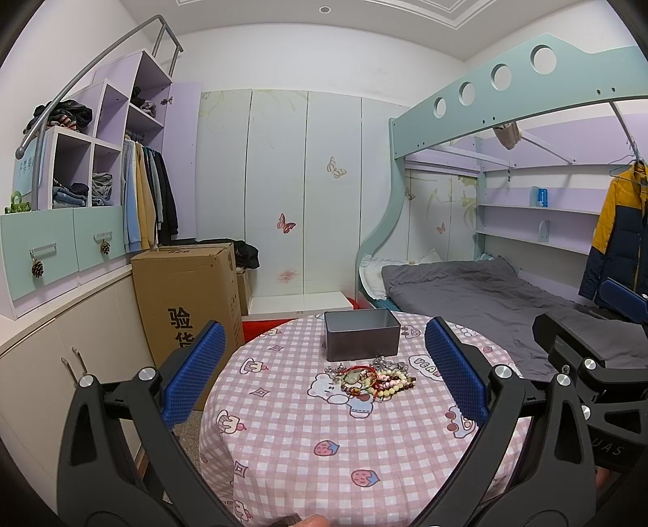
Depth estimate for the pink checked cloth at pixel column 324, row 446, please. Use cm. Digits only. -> 24.1
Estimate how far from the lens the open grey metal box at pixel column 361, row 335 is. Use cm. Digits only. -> 43.6
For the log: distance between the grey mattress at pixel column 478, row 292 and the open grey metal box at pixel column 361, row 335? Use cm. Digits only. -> 115.5
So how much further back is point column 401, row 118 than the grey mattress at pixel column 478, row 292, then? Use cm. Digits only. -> 22.5
